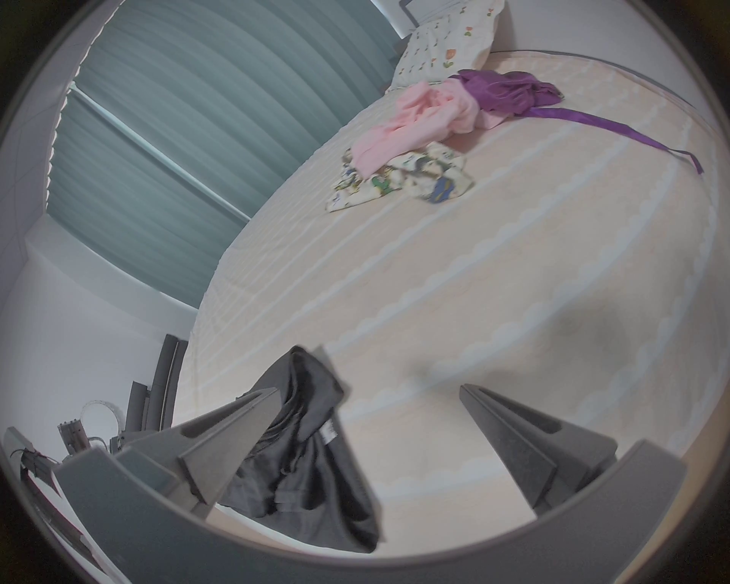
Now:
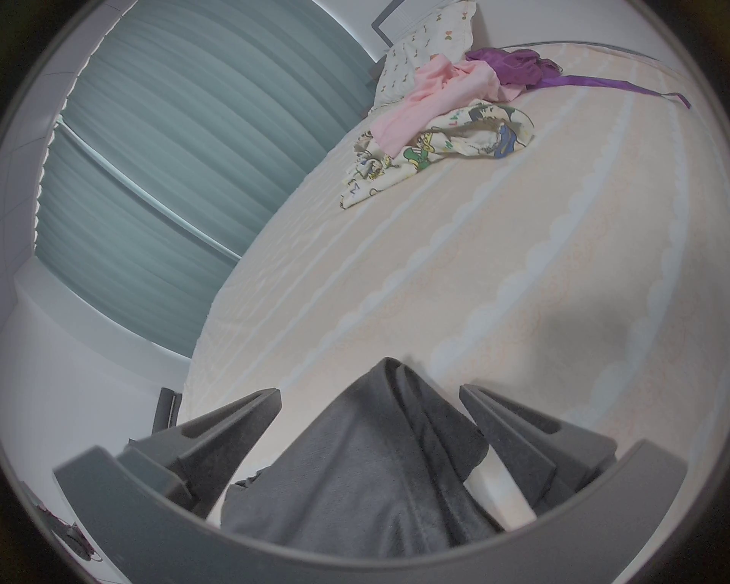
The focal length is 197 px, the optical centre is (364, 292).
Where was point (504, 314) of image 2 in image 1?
[375, 326]
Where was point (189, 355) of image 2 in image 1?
[197, 306]
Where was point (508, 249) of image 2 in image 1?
[395, 287]
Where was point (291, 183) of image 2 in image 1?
[303, 152]
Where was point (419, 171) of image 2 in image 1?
[382, 196]
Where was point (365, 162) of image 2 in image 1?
[349, 174]
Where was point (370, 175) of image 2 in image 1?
[352, 184]
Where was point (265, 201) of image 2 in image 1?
[276, 166]
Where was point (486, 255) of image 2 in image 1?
[383, 287]
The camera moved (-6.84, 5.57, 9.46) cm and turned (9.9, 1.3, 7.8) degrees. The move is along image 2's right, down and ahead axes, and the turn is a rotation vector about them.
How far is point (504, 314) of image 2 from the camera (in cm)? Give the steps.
Match in image 1: (375, 326)
Lens distortion: too large to triangulate
Depth by eye: about 10.1 cm
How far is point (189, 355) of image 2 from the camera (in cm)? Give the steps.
Match in image 1: (197, 306)
Lens distortion: too large to triangulate
Depth by eye: about 177.6 cm
